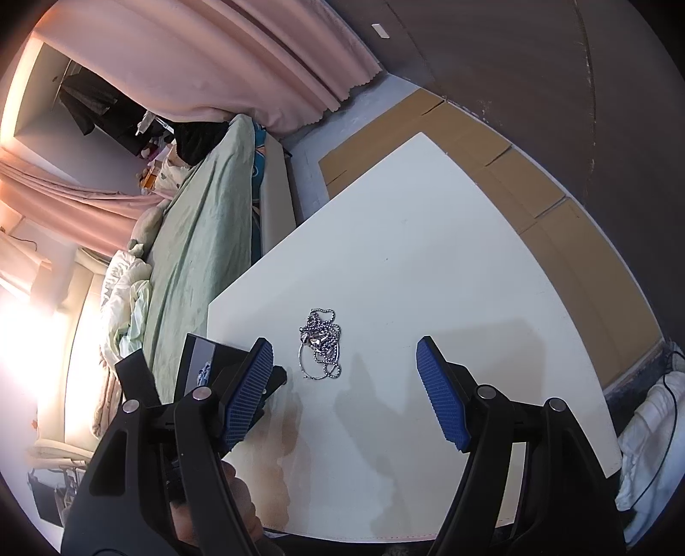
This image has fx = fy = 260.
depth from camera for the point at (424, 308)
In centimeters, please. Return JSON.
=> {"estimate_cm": 20.0}
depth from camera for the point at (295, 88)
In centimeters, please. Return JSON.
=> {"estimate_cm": 125.5}
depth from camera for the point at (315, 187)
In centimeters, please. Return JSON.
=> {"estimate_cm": 124.1}
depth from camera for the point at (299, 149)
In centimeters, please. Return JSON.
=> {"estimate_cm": 155.7}
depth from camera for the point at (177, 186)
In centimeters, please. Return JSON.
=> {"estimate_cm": 160.5}
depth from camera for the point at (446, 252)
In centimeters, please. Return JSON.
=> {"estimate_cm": 20.3}
